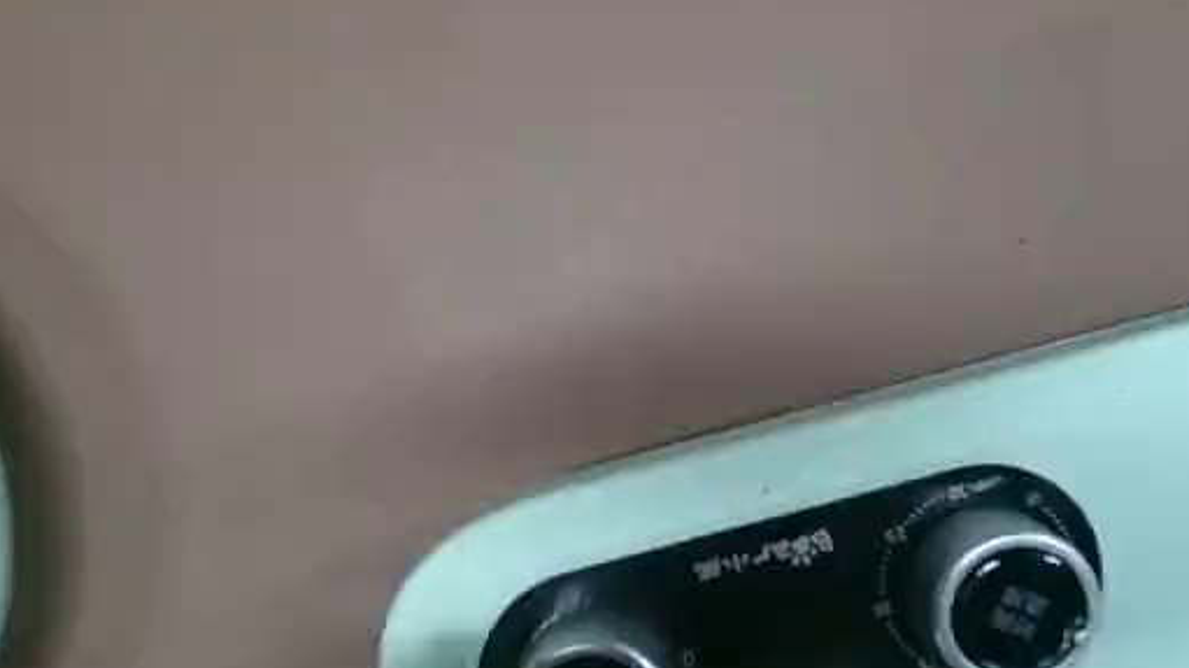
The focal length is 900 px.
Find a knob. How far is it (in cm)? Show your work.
Location: (1004, 608)
Endpoints: (912, 590), (1100, 610)
Apparent span = sqrt((1100 - 912)^2 + (610 - 590)^2) = 189 px
Physical span ≈ 3.4 cm
Depth = focal length * physical span / apparent span = 900 * 3.4 / 189 = 16.2 cm
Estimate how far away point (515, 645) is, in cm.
19.2
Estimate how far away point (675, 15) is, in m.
0.230
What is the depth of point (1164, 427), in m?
0.186
